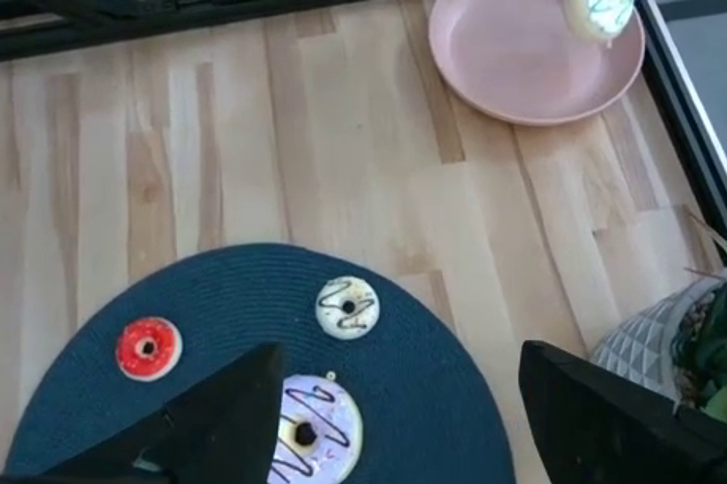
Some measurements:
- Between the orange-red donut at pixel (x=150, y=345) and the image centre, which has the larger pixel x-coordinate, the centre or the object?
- The centre
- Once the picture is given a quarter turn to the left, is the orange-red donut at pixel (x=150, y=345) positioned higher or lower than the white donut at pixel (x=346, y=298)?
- Lower
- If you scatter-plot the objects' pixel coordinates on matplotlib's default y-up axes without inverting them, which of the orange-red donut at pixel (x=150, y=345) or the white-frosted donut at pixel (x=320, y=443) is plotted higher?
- The white-frosted donut
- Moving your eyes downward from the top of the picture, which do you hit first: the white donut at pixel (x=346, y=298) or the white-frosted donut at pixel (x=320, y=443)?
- The white donut
